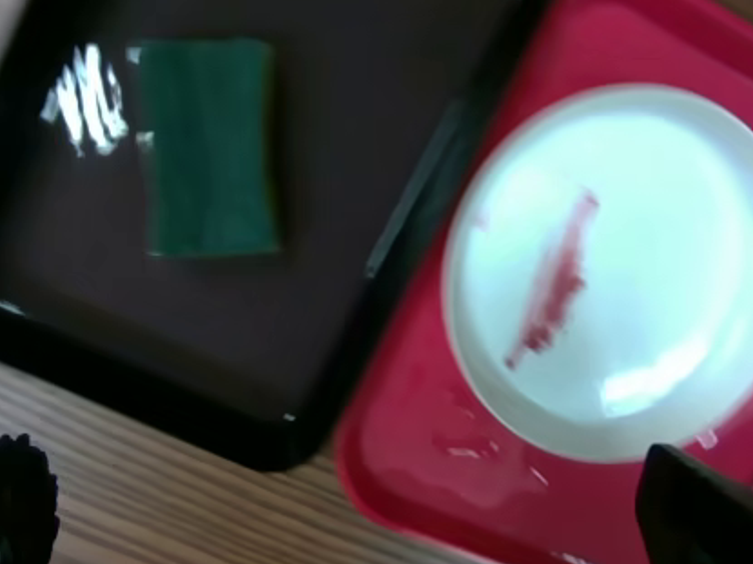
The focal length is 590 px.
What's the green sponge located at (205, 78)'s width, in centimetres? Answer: approx. 5.3 centimetres
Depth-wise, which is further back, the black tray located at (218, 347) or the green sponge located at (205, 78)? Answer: the black tray
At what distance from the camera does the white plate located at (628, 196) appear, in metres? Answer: approx. 0.299 metres
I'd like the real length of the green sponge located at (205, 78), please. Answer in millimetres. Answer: approx. 89 millimetres
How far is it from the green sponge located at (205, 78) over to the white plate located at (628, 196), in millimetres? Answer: approx. 214 millimetres
